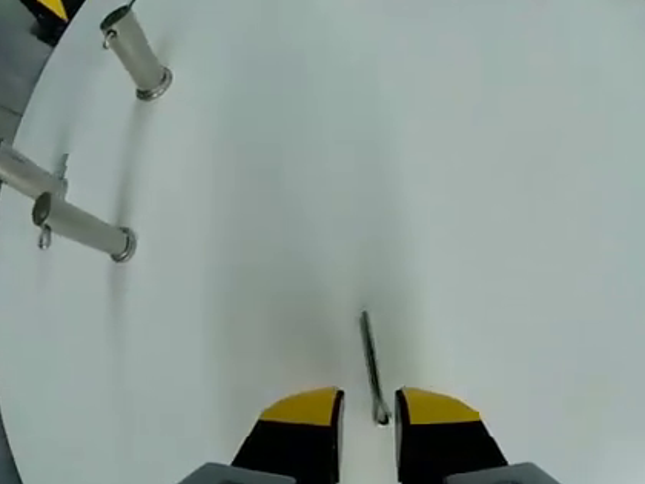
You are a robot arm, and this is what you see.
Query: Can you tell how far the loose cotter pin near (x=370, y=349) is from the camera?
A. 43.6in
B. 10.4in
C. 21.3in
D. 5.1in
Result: D
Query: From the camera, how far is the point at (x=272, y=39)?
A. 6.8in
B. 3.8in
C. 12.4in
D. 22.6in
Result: A
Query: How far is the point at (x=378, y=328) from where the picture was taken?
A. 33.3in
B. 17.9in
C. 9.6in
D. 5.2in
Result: D
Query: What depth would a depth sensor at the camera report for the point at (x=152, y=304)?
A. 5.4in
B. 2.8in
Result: A
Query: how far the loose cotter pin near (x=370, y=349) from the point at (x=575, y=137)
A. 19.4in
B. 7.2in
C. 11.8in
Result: B
